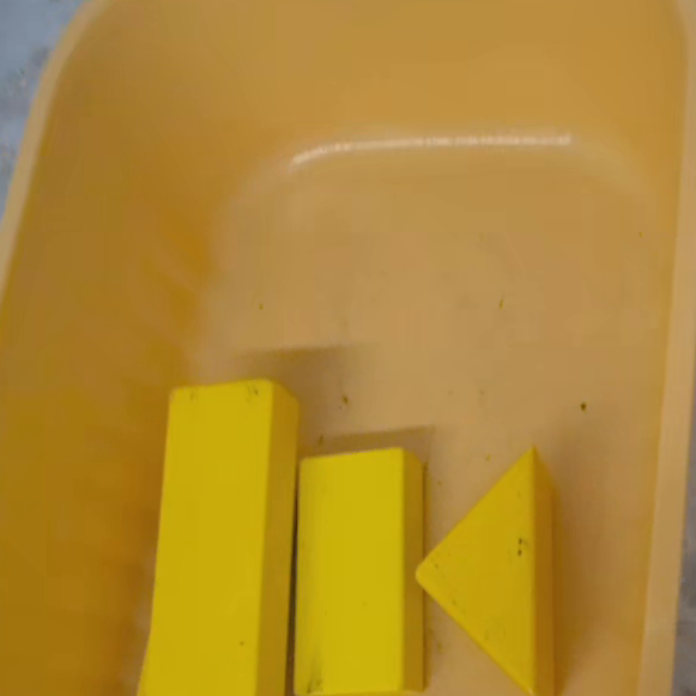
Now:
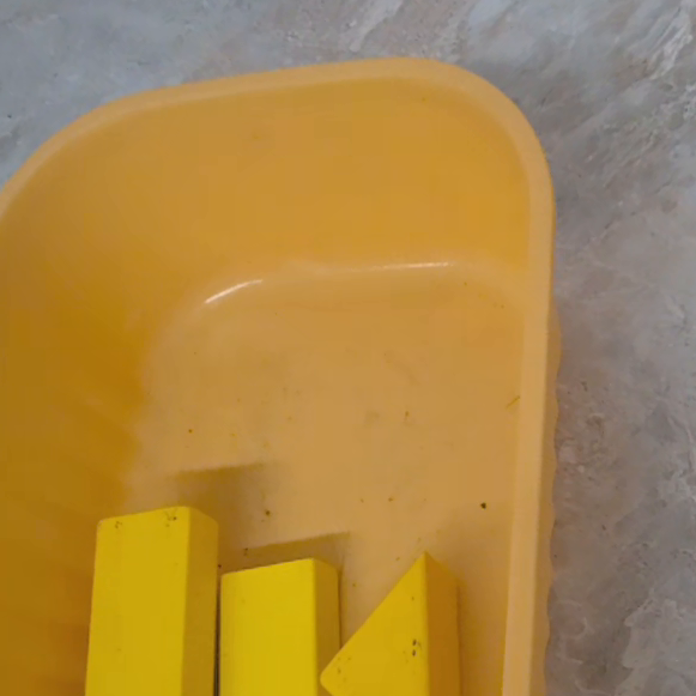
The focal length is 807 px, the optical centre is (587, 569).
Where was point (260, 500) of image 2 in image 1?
[338, 385]
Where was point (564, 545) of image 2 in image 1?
hidden
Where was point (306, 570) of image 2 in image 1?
[395, 460]
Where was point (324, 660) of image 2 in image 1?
[415, 556]
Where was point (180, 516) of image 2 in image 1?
[263, 391]
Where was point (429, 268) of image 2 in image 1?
[531, 147]
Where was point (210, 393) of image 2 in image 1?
[284, 268]
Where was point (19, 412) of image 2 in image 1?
[90, 264]
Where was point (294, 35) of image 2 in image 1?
out of view
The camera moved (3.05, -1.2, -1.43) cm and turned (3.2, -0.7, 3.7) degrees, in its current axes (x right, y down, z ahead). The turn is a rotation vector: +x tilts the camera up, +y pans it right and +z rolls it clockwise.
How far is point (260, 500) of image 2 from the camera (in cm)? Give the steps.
Match in image 1: (338, 385)
Lens distortion: small, but non-square pixels can throw off triangulation
Depth by eye ≈ 25.7 cm
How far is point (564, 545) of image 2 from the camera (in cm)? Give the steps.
Match in image 1: hidden, so can't triangulate
Depth by eye ≈ 23.7 cm
